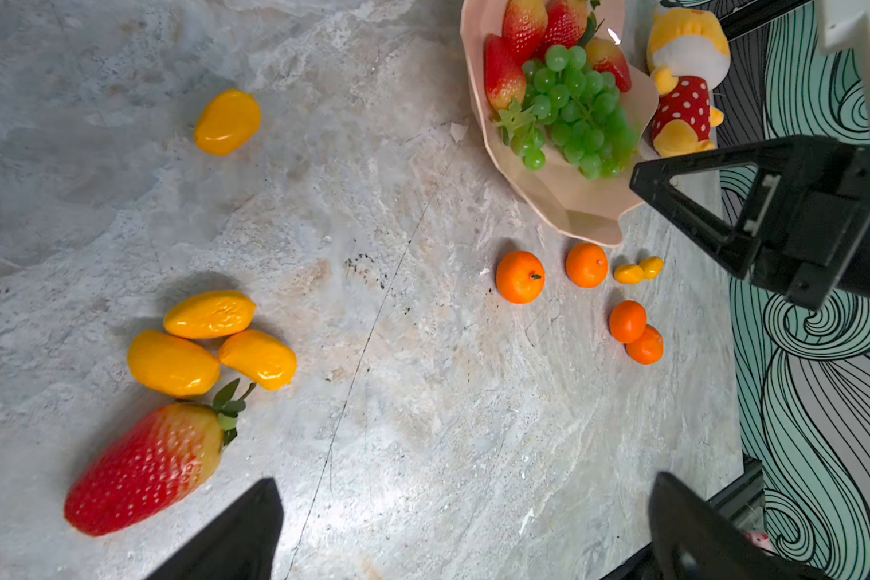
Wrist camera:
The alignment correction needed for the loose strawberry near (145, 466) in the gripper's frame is 0.14 metres left and 0.06 metres down.
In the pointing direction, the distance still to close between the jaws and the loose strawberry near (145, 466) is 0.05 metres.
